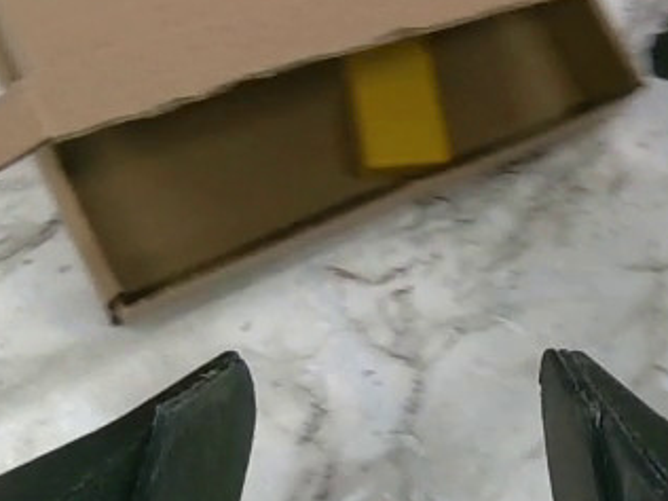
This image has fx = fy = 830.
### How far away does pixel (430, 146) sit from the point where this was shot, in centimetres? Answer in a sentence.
Pixel (430, 146) lies at roughly 28.6 centimetres from the camera.

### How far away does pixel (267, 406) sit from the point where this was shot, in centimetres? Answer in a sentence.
Pixel (267, 406) lies at roughly 26.7 centimetres from the camera.

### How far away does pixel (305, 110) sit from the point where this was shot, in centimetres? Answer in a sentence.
Pixel (305, 110) lies at roughly 29.7 centimetres from the camera.

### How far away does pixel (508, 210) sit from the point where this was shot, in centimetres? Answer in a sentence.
Pixel (508, 210) lies at roughly 30.2 centimetres from the camera.

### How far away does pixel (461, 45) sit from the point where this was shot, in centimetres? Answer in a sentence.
Pixel (461, 45) lies at roughly 31.8 centimetres from the camera.

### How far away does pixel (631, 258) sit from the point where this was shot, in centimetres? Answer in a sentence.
Pixel (631, 258) lies at roughly 30.6 centimetres from the camera.

